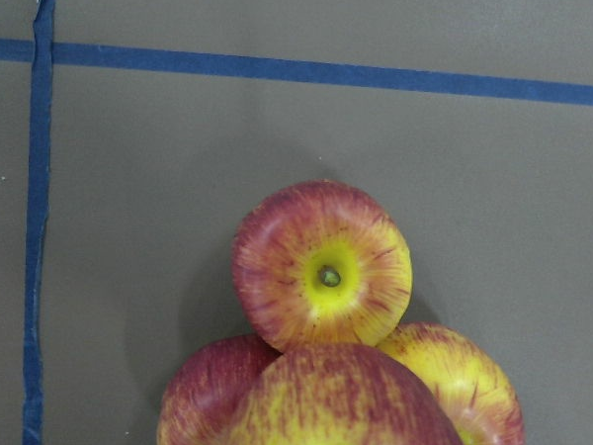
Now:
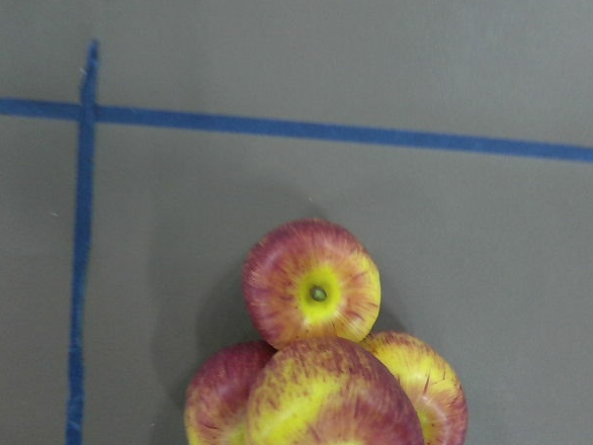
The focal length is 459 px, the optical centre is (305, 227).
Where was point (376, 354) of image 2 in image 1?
[405, 356]
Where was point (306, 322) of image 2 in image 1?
[314, 315]
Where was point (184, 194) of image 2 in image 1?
[163, 153]
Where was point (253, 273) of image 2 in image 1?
[243, 250]
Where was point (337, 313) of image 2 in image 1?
[355, 303]
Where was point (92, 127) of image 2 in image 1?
[48, 69]
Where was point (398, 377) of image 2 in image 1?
[436, 387]
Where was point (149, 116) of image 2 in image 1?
[119, 54]
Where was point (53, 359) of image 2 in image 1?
[6, 355]
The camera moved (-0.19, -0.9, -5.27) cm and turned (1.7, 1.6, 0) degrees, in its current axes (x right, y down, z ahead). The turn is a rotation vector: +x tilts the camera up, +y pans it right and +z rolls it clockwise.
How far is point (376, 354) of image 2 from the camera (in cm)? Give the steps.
Match in image 1: (405, 356)
Lens distortion: small
Without the rotation = (405, 356) rotated by (-1.7, -1.6, 0) degrees = (392, 370)
Shift in x = 392 - 376 = 16 px
Pixels from centre = 392 - 305 = 87 px
Depth = (focal length * move right - pixels from centre * move ahead) / shift = (459 * (-0.19) - 87 * (-5.27)) / 16 = (-87.21 - (-458.49)) / 16 = 371.28 / 16 = 23.2 cm
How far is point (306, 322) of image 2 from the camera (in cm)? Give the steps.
Match in image 1: (314, 315)
Lens distortion: small
Without the rotation = (314, 315) rotated by (-1.7, -1.6, 0) degrees = (301, 329)
Shift in y = 329 - 322 = 7 px, too small to triangulate
Estimated depth ≈ 21.5 cm
